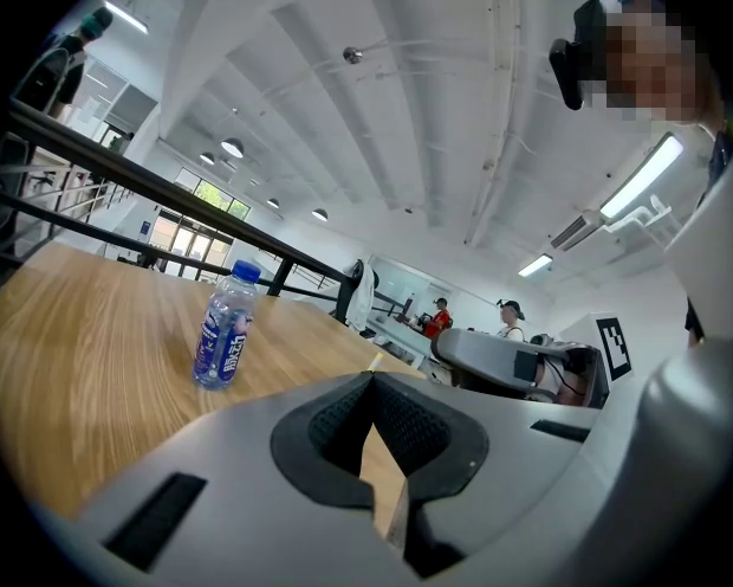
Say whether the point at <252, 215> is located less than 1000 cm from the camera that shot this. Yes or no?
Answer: yes
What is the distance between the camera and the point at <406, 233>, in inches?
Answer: I'd estimate 205.5 in.
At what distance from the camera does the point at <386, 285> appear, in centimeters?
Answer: Depth: 546.7 cm.
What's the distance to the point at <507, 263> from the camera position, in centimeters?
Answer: 419.0 cm, roughly.
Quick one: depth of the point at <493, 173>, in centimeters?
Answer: The point at <493, 173> sits about 196.2 cm away.
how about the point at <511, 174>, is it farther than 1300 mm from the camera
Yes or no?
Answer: yes
